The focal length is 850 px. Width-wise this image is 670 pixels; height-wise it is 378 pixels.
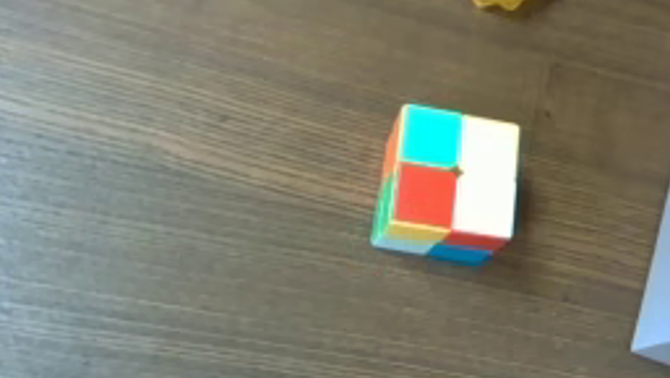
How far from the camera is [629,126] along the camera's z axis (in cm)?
40.1

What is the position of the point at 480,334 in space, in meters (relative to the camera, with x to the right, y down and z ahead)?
(0.064, 0.064, 0.368)

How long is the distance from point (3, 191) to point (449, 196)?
6.98 inches

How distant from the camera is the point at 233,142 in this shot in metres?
0.382

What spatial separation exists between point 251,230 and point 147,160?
2.06 inches

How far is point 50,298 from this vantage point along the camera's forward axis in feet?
1.179

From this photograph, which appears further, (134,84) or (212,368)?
(134,84)

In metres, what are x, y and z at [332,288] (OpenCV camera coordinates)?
(0.000, 0.042, 0.369)

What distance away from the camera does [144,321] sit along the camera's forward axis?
1.180 ft

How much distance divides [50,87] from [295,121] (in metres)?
0.100

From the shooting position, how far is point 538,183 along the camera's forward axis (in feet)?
1.276

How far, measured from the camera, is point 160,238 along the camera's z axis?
0.369 m

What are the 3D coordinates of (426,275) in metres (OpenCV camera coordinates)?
(0.041, 0.038, 0.373)

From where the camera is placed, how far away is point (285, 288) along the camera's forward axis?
36.7 cm

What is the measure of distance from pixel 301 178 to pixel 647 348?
0.169 meters

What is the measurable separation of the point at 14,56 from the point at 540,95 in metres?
0.231

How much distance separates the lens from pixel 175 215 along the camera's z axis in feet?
1.220

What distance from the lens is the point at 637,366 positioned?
1.211ft

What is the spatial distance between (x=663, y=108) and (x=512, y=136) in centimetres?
11.6

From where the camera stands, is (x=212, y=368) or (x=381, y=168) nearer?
(x=212, y=368)
